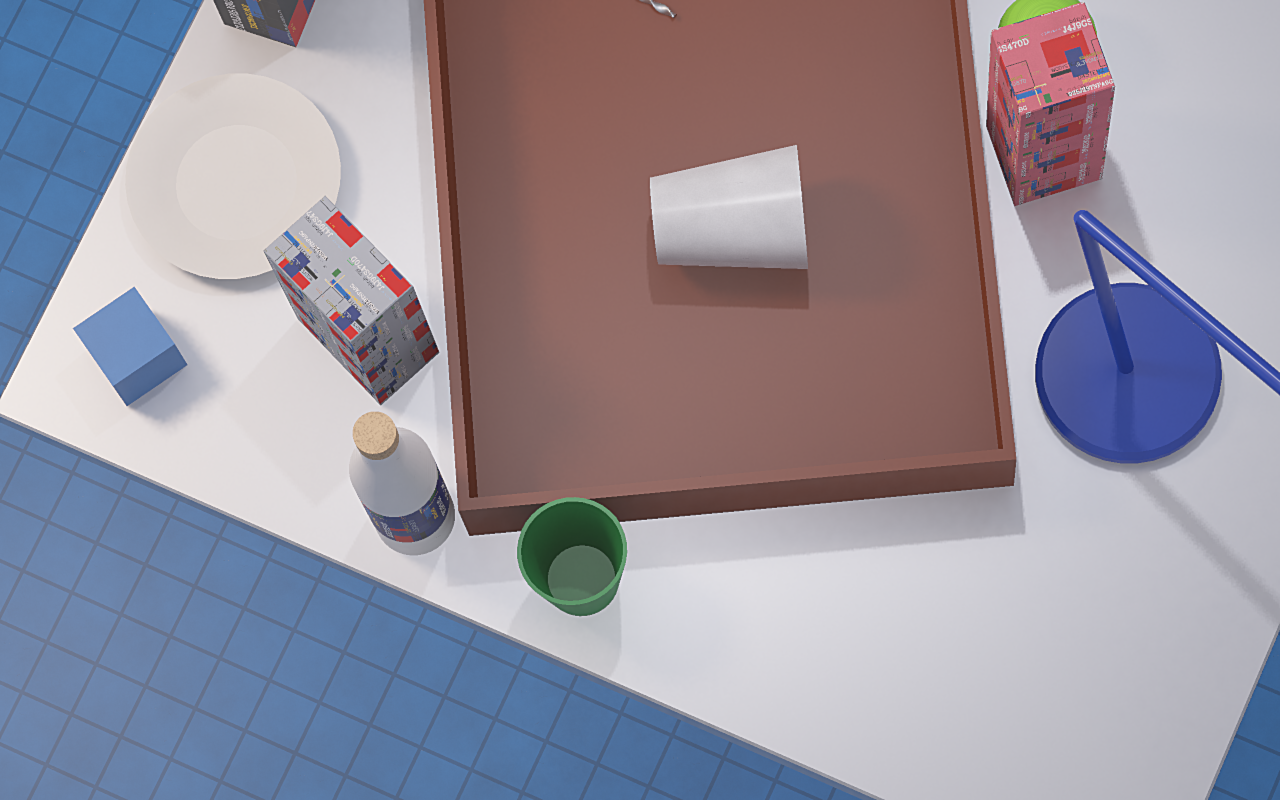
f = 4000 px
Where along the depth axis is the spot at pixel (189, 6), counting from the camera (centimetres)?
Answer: 394 cm
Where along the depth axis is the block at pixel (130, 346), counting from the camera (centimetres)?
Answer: 293 cm
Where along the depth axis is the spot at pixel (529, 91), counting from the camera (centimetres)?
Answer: 302 cm
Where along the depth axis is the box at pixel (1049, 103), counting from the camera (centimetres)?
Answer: 279 cm
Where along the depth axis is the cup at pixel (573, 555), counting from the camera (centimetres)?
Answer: 292 cm
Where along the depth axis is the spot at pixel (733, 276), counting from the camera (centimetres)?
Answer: 297 cm
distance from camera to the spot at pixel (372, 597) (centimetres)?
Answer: 377 cm
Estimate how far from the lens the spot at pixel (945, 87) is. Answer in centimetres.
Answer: 300 cm
